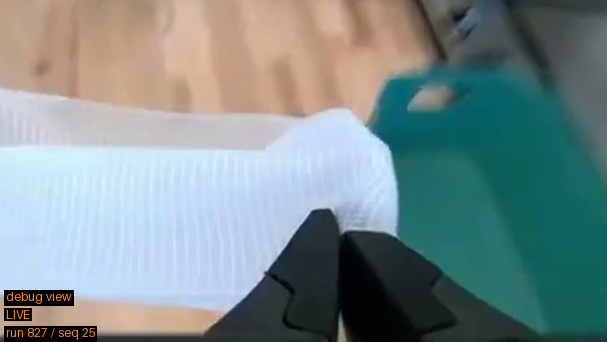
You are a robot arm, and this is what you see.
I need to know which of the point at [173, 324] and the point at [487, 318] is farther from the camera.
The point at [173, 324]

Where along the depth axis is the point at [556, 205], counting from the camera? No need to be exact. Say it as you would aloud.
Forty-five centimetres

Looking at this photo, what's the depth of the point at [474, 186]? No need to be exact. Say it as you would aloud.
Fifty-two centimetres

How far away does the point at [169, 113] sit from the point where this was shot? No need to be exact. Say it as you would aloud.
Forty-six centimetres

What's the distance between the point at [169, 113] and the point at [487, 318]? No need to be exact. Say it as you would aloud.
Forty-three centimetres

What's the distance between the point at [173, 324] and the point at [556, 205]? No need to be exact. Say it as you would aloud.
Thirty-four centimetres

